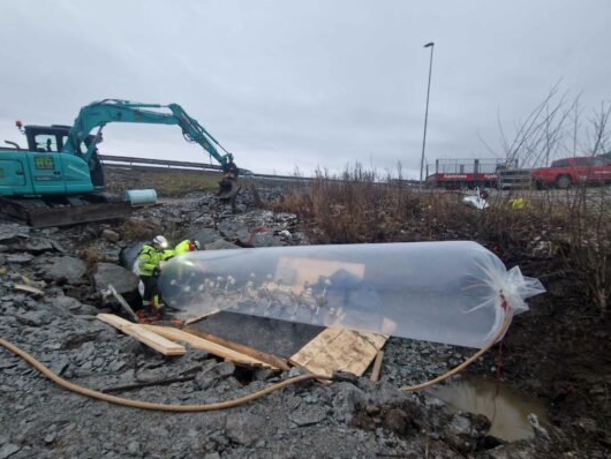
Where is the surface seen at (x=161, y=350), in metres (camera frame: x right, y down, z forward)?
(-1.22, 1.03, 2.57)

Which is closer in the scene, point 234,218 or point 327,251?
point 327,251

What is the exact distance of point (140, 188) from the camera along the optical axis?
41.1 ft

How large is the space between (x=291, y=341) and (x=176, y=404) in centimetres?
166

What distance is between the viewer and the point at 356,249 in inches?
152

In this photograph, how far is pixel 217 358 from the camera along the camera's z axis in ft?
9.29

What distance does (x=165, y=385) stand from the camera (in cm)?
220

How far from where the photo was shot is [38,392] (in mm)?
2031

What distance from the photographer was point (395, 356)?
332cm

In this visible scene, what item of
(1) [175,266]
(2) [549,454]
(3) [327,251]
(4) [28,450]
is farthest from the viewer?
(1) [175,266]

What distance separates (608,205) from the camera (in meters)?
3.17

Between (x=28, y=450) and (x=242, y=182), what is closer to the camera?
(x=28, y=450)

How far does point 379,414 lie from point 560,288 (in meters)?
3.04

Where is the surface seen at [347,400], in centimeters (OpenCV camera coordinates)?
(29, 117, 204)

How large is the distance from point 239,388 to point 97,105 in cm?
789

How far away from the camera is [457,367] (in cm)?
308

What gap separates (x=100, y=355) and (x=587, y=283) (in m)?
4.84

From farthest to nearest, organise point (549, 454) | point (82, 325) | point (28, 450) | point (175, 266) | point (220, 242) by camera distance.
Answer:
1. point (220, 242)
2. point (175, 266)
3. point (82, 325)
4. point (549, 454)
5. point (28, 450)

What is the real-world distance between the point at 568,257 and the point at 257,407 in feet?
13.3

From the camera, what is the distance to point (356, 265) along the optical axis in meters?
3.71

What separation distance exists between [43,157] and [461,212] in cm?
857

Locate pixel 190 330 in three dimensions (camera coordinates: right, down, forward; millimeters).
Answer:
(-1422, 1256, 3743)

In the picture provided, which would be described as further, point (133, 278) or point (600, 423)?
point (133, 278)
